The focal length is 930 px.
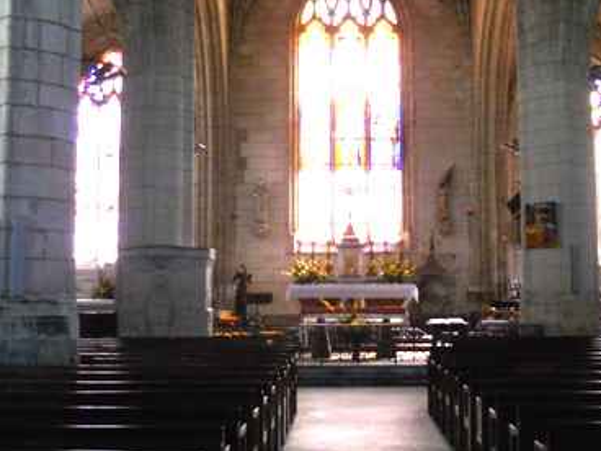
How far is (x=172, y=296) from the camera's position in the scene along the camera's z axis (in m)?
16.2

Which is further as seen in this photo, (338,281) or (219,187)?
(219,187)

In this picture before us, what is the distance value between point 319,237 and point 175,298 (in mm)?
12521

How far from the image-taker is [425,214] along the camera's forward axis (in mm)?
27826

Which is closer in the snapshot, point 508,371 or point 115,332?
point 508,371

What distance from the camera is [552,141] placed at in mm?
16791

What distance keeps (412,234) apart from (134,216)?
42.0ft

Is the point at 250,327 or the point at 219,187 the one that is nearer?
the point at 250,327

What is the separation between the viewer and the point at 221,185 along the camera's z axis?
27.7 m

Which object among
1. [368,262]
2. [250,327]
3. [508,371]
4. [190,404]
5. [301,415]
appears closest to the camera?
[190,404]

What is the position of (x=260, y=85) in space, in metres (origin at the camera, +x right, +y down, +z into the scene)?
(-1.21, -4.26, 28.37)

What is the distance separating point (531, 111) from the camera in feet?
56.5

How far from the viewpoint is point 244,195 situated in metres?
28.1

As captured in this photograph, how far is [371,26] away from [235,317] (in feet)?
35.8

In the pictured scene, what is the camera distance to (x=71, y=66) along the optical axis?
33.8 ft

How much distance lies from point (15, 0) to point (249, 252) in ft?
60.3

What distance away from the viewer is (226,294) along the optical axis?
2715 cm

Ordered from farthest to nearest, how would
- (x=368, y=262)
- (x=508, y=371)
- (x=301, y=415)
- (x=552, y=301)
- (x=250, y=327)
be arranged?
(x=368, y=262) > (x=250, y=327) > (x=552, y=301) > (x=301, y=415) > (x=508, y=371)

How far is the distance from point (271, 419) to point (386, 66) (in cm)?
2202

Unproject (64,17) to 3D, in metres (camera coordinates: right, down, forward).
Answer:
(-2.56, -2.27, 10.16)

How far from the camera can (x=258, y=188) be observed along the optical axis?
91.3 ft

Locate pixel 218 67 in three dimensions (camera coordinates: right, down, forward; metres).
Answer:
(-2.42, -4.64, 27.43)

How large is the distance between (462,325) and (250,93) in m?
12.0
